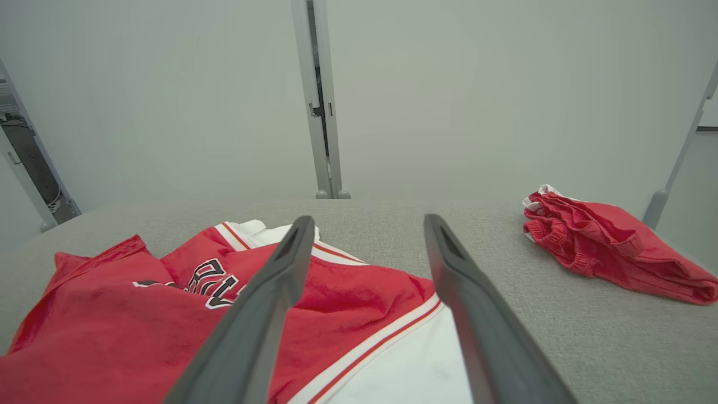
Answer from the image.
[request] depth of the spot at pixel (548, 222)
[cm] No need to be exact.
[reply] Looks like 33 centimetres.
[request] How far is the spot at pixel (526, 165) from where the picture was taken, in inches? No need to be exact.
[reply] Maybe 30 inches.
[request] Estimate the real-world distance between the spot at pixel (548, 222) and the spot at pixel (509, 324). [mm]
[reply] 332 millimetres or so.
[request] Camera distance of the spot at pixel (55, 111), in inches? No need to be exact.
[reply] Roughly 34 inches from the viewpoint.
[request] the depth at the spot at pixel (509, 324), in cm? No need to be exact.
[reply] Roughly 6 centimetres.
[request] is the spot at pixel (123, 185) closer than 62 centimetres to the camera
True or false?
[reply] false
